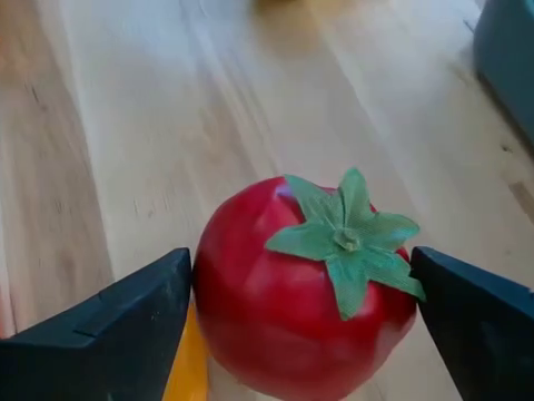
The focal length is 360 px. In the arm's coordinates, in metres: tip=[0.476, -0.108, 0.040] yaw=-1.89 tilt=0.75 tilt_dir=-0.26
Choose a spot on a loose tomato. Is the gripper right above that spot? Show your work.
Loose tomato: at (300, 292)
Where the gripper would land: (307, 262)
Gap right in the image ~ -0.003 m
Gap up in the image ~ -0.011 m
Image right, in the arm's axes = (cos(yaw), sin(yaw)) = (cos(-1.89), sin(-1.89)) = (-0.314, -0.949)
Image up, in the arm's axes = (-sin(yaw), cos(yaw)) = (0.949, -0.314)
Move = gap right * image right + gap up * image up = -0.003 * (-0.314, -0.949) + (-0.011) * (0.949, -0.314) = (-0.009, 0.006) m
New position = tip + move = (0.476, -0.108) + (-0.009, 0.006) = (0.467, -0.102) m
Length of the move = sqrt((-0.009)**2 + 0.006**2) = 0.011 m
Lined up (within 0.02 m)? 0.011 < 0.02, so yes
